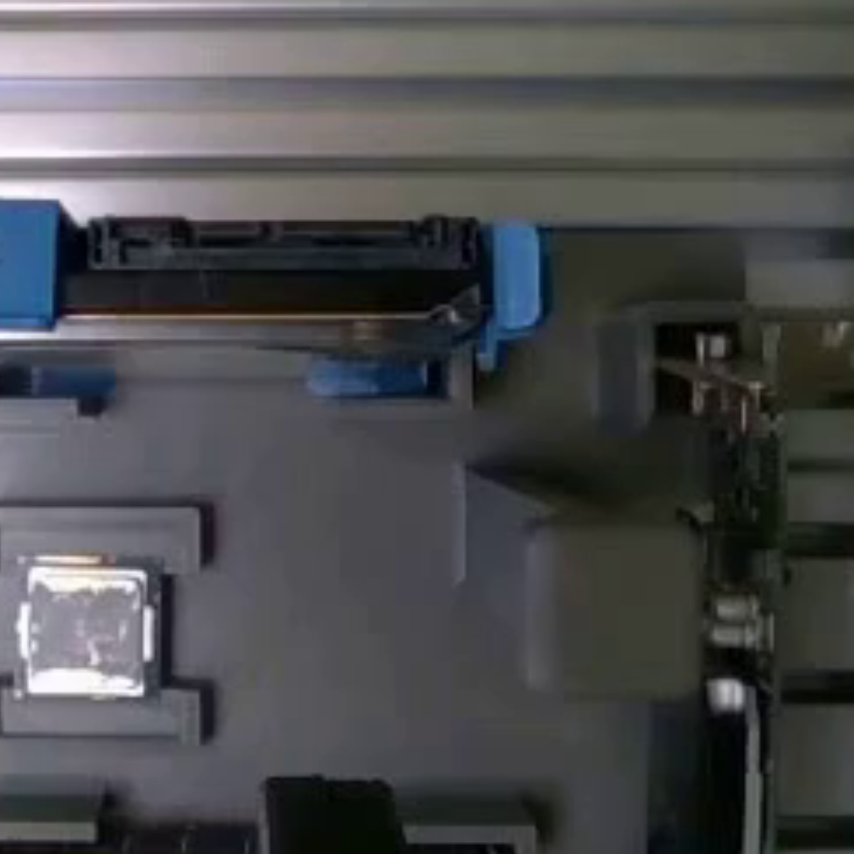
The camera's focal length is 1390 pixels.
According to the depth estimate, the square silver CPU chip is 35.3 centimetres from the camera.
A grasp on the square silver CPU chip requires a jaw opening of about 3.5 centimetres.
